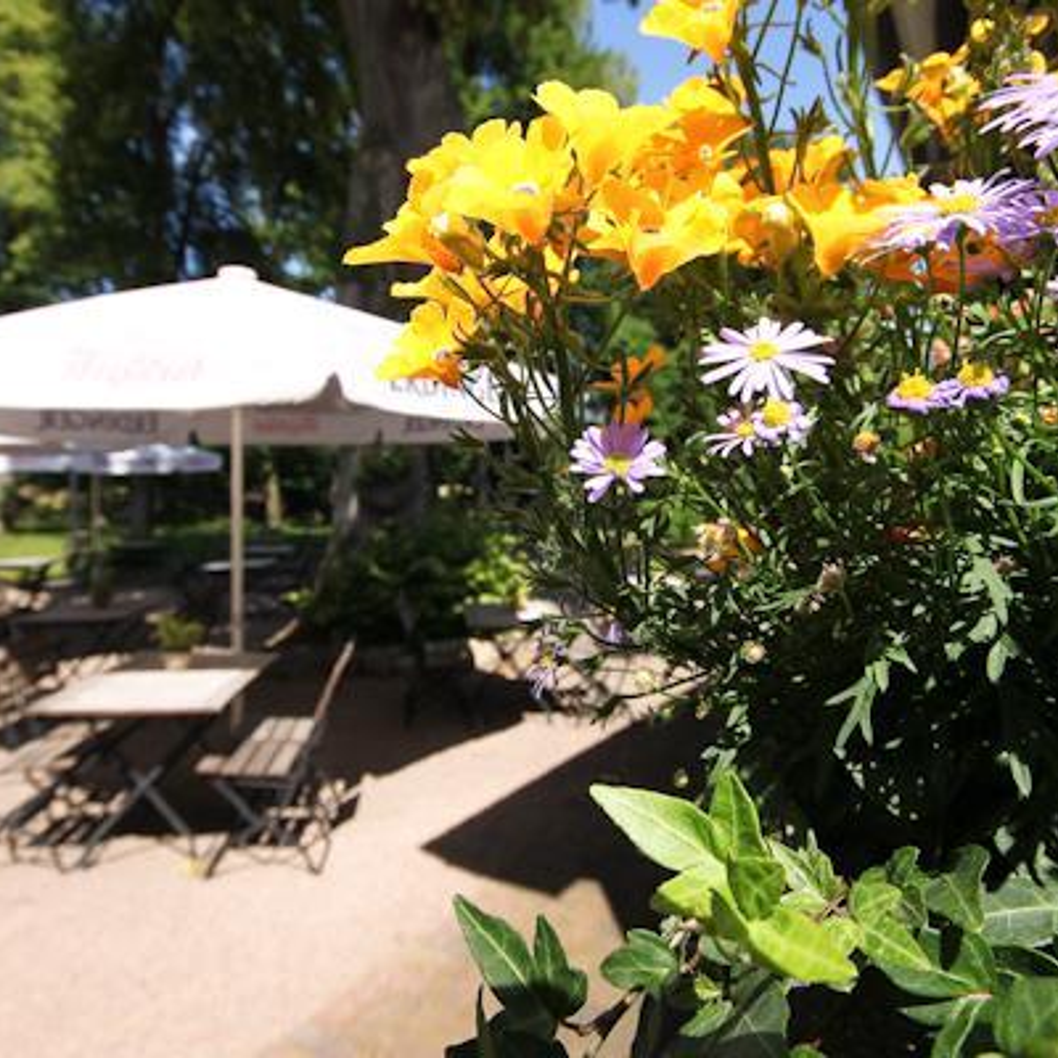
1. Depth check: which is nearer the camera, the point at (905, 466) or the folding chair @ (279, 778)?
The point at (905, 466), it seems.
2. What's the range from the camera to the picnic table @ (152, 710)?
378.0cm, roughly.
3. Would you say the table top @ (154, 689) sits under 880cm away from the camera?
Yes
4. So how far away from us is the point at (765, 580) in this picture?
Close to 131.8cm.
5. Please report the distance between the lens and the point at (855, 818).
I'd say 132.1cm.
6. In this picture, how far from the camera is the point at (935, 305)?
129.7cm from the camera.
